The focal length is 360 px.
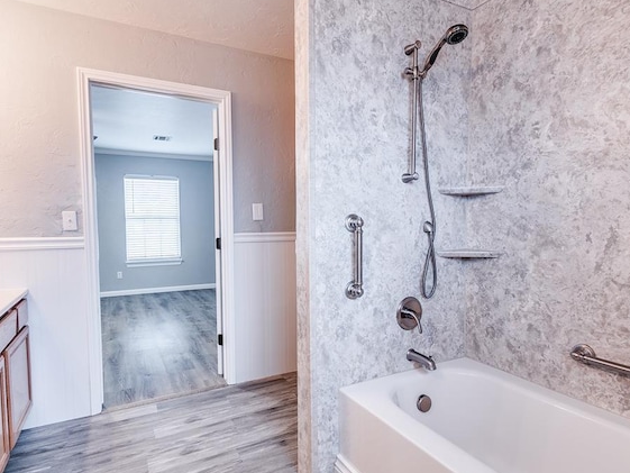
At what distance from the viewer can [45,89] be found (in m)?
2.09

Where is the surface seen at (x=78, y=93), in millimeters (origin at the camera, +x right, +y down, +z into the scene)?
(-1416, -852, 2158)

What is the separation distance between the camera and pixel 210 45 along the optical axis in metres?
2.52

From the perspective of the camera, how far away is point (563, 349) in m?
1.55

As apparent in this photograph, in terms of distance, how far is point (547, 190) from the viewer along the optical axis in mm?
1586

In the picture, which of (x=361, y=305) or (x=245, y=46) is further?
(x=245, y=46)

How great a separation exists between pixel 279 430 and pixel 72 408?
50.8 inches

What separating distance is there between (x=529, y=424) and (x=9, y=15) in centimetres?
334

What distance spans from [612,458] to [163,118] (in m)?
4.42

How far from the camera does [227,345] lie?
2.68m

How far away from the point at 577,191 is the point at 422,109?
2.49 ft

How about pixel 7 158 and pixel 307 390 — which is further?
pixel 7 158

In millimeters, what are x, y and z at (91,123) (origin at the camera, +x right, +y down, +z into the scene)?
(-1383, -702, 2236)

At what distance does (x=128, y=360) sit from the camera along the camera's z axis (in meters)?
3.17

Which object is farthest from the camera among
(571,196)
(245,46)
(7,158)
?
(245,46)

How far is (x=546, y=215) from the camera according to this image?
1.59 m

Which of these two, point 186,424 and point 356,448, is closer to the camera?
point 356,448

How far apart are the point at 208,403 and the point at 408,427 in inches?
62.3

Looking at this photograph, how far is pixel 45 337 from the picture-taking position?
215 cm

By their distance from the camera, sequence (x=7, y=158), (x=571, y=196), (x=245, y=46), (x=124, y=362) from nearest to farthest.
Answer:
(x=571, y=196) → (x=7, y=158) → (x=245, y=46) → (x=124, y=362)

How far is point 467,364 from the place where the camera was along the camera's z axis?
1.86 m

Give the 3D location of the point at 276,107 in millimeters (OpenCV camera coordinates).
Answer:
(-295, -999, 2796)

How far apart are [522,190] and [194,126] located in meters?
3.79
